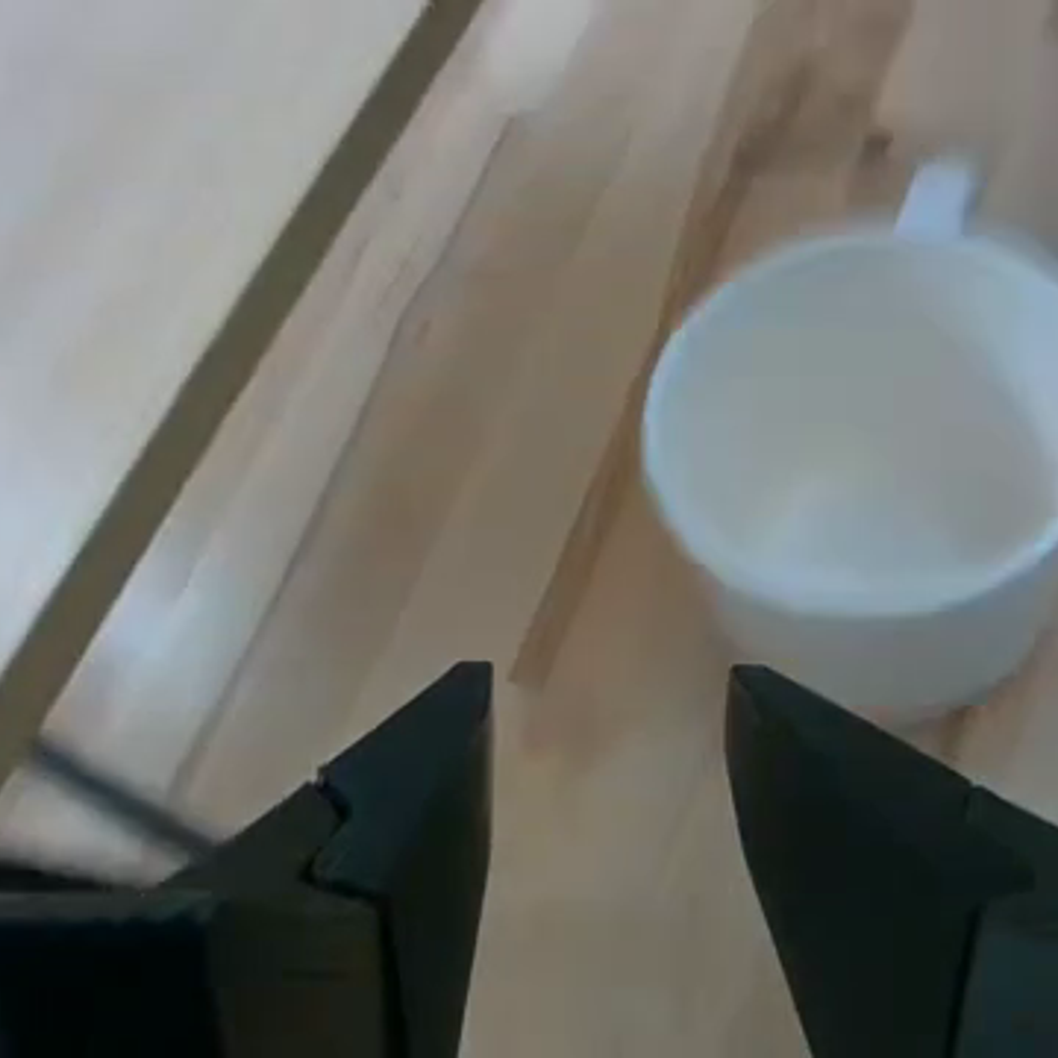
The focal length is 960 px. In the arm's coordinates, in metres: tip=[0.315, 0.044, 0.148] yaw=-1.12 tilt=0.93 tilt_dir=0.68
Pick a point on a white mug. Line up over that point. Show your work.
White mug: at (889, 468)
Where the gripper would land: (757, 938)
Error right in the picture ≈ 0.052 m
Error up in the picture ≈ 0.108 m
Picture right, in the arm's axes = (cos(yaw), sin(yaw)) = (cos(-1.12), sin(-1.12)) = (0.436, -0.900)
Picture up, in the arm's axes = (-sin(yaw), cos(yaw)) = (0.900, 0.436)
Move = error right × picture right + error up × picture up = 0.052 × (0.436, -0.900) + 0.108 × (0.900, 0.436) = (0.120, 0.000) m
New position = tip + move = (0.315, 0.044) + (0.120, 0.000) = (0.435, 0.044) m
Distance to move = √(0.120² + 0.000²) = 0.120 m
Lined up to begin with (within 0.02 m)? 0.120 ≥ 0.02, so no
